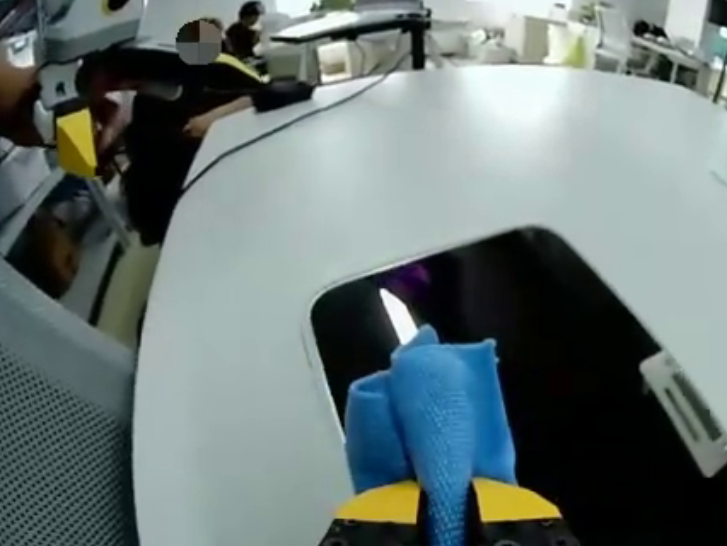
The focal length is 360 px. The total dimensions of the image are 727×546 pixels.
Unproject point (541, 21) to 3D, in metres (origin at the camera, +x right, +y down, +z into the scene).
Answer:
(1.890, -3.150, 3.179)

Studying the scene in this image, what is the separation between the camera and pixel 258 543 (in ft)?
0.371

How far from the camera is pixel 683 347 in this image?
0.134 meters

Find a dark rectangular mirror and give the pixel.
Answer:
[581, 400]

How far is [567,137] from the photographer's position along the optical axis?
0.322 metres

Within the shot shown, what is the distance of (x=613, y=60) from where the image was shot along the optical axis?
2345 mm

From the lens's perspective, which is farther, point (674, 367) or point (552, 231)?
point (552, 231)

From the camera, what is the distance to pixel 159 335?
209mm

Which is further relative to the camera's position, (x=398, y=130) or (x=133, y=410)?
(x=398, y=130)

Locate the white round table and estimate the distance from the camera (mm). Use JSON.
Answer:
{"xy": [546, 144], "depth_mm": 312}

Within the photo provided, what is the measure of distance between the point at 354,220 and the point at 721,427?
25.6 cm

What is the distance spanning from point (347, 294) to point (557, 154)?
0.810 ft

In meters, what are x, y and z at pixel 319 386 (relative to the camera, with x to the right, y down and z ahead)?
(-0.021, 0.051, 0.159)

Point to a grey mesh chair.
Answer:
(17, 468)

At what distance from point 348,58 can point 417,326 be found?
3.867 m

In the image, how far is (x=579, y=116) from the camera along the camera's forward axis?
371mm

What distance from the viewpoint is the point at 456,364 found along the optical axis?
0.415 ft

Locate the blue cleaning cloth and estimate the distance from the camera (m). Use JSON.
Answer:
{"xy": [430, 417], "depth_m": 0.109}

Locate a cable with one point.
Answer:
[330,106]

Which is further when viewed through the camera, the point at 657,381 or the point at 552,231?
the point at 552,231

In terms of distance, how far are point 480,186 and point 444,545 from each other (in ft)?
0.801

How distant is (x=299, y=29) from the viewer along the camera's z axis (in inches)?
26.30
